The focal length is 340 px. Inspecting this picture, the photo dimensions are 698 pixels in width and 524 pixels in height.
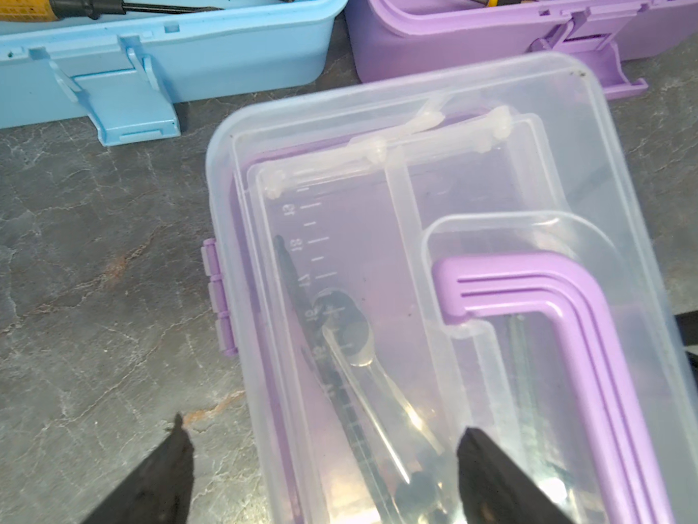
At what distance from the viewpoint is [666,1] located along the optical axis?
212 millimetres

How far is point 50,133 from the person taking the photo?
0.669ft

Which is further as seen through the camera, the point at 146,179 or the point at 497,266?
the point at 146,179

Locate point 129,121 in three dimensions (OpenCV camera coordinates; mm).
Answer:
(-138, -82, 200)

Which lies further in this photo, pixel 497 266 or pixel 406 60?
pixel 406 60

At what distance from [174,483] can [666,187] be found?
0.366m

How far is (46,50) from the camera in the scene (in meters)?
0.142

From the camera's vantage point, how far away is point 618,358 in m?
0.115

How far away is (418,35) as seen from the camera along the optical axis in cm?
18.4

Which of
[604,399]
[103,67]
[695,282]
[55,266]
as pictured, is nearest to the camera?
[604,399]

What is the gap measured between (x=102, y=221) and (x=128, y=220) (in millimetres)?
16

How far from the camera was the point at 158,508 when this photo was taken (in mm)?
73

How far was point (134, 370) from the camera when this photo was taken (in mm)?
200

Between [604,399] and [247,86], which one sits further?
[247,86]

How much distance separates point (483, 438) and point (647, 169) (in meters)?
0.295

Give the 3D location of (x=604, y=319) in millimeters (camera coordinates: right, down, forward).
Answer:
(78, 16, 115)

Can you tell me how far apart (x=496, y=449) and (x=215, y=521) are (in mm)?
192

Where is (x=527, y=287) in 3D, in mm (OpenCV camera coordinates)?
(56, 7, 114)

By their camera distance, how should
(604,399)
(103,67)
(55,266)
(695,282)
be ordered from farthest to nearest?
(695,282) > (55,266) > (103,67) > (604,399)

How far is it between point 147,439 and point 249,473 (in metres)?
0.065

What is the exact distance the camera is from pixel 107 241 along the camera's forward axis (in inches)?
8.04

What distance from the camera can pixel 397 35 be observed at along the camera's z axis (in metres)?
0.187

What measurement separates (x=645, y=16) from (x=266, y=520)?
36.2 cm
